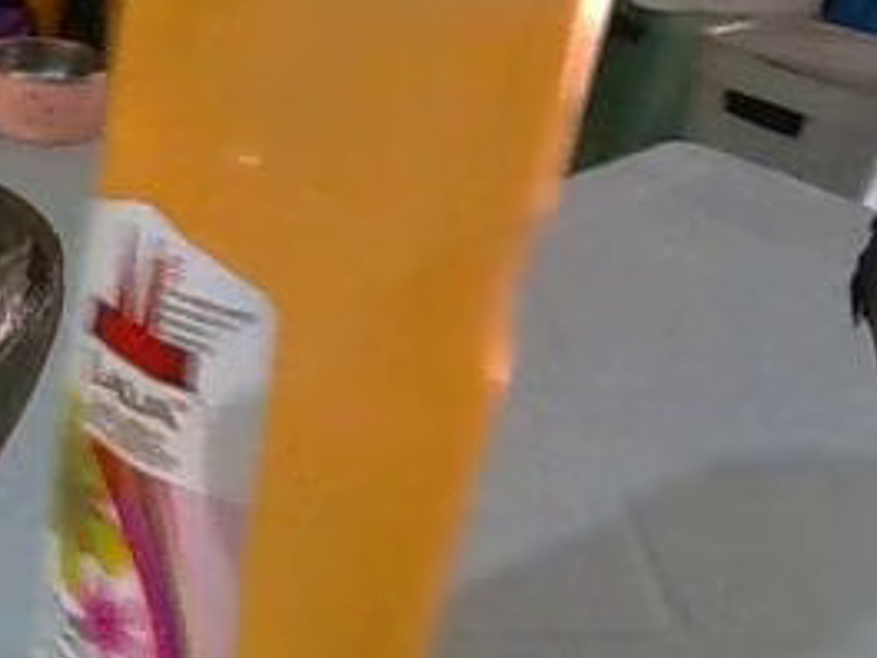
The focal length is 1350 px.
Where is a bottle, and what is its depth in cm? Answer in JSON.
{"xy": [357, 38], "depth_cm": 14.2}
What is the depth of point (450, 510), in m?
0.171
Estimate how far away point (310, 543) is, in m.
0.162
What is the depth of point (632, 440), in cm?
38.2
